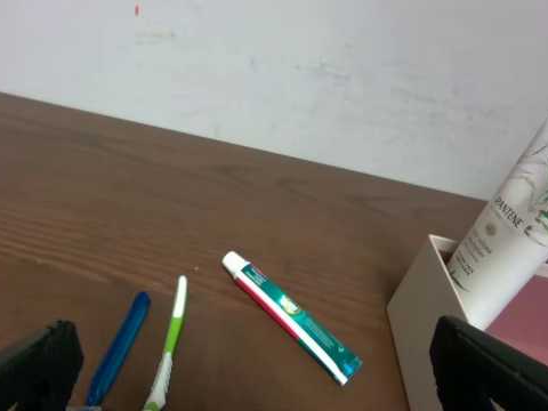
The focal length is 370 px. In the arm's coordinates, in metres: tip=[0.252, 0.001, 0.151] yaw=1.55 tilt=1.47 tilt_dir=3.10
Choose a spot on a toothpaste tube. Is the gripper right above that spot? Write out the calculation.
Toothpaste tube: at (333, 355)
Spot straight below the gripper: below the image
Error right in the image: about 0.105 m
Error up in the image: about 0.119 m
Image right, in the arm's axes = (cos(yaw), sin(yaw)) = (cos(1.55), sin(1.55)) = (0.021, 1.000)
Image up, in the arm's axes = (-sin(yaw), cos(yaw)) = (-1.000, 0.021)
Move = error right * image right + error up * image up = 0.105 * (0.021, 1.000) + 0.119 * (-1.000, 0.021) = (-0.117, 0.107) m
Target = tip + move = (0.252, 0.001) + (-0.117, 0.107) = (0.135, 0.108) m
Length of the move = sqrt((-0.117)^2 + 0.107^2) = 0.159 m
Lined up (within 0.02 m)? 0.159 >= 0.02, so no
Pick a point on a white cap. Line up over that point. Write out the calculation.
White cap: at (233, 262)
Spot straight below the gripper: below the image
Error right in the image: about 0.021 m
Error up in the image: about 0.200 m
Image right, in the arm's axes = (cos(yaw), sin(yaw)) = (cos(1.55), sin(1.55)) = (0.021, 1.000)
Image up, in the arm's axes = (-sin(yaw), cos(yaw)) = (-1.000, 0.021)
Move = error right * image right + error up * image up = 0.021 * (0.021, 1.000) + 0.200 * (-1.000, 0.021) = (-0.200, 0.025) m
Target = tip + move = (0.252, 0.001) + (-0.200, 0.025) = (0.052, 0.026) m
Length of the move = sqrt((-0.200)^2 + 0.025^2) = 0.202 m
Already lined up (within 0.02 m)? 0.202 >= 0.02, so no
